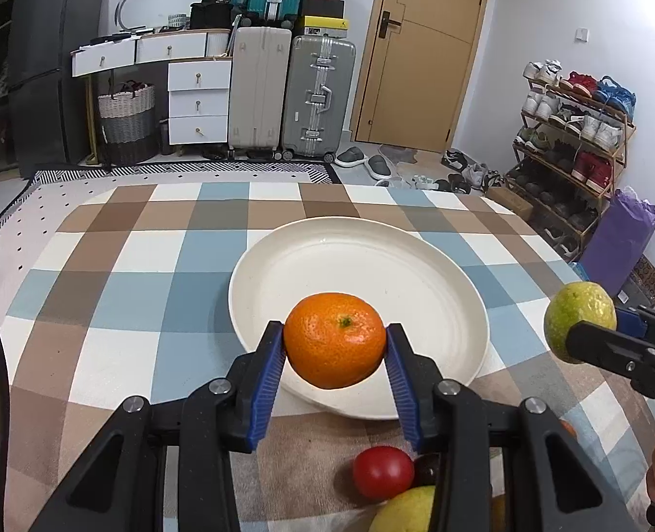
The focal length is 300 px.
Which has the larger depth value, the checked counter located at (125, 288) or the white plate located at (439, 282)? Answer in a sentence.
In this photo, of the checked counter located at (125, 288) and the white plate located at (439, 282), the more distant one is the white plate.

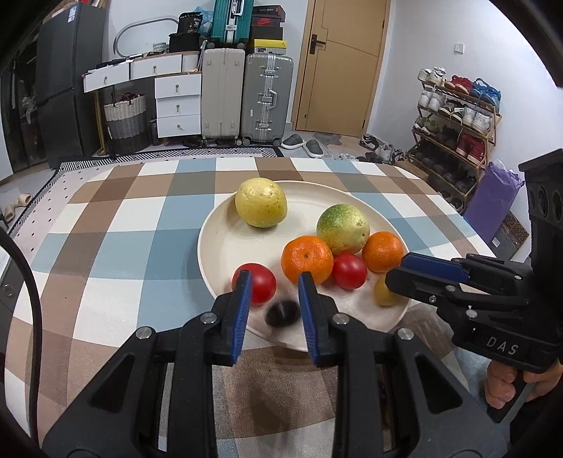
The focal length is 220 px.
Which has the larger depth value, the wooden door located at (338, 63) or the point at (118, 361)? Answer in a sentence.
In this photo, of the wooden door located at (338, 63) and the point at (118, 361), the more distant one is the wooden door located at (338, 63).

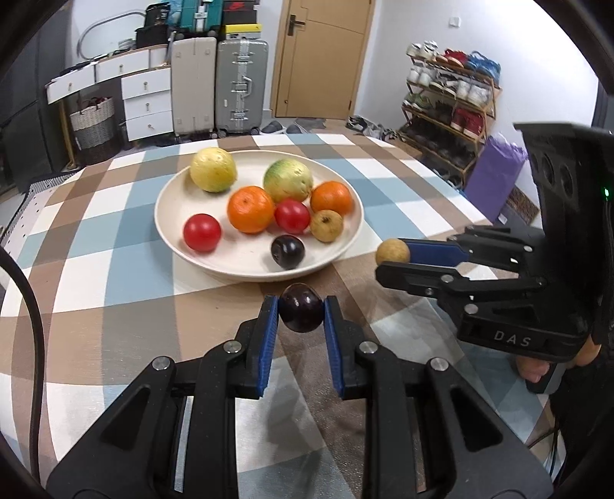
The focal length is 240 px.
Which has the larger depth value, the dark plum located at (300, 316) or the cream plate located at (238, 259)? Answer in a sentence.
In this photo, of the dark plum located at (300, 316) and the cream plate located at (238, 259), the more distant one is the cream plate.

